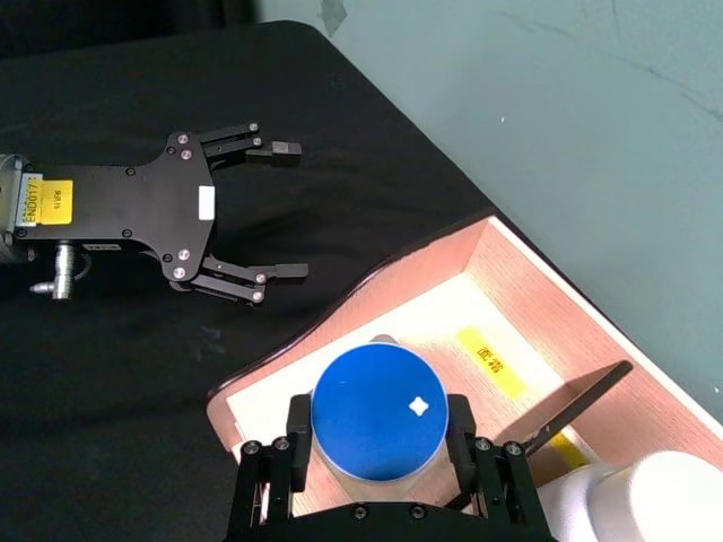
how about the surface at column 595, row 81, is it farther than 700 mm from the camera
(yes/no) no
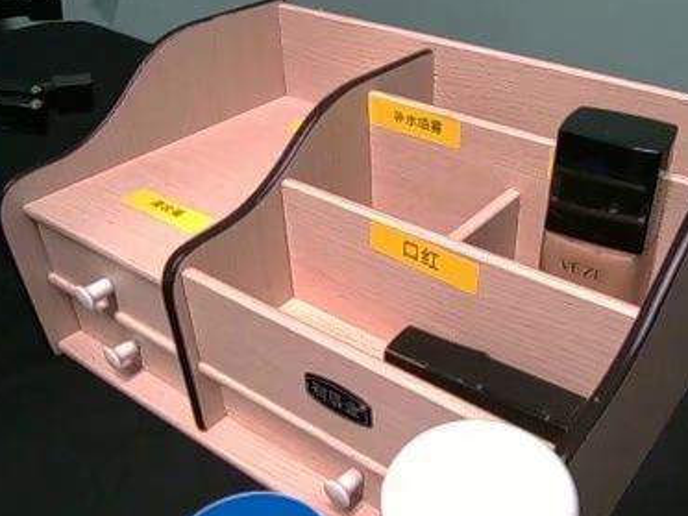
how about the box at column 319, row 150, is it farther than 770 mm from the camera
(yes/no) no
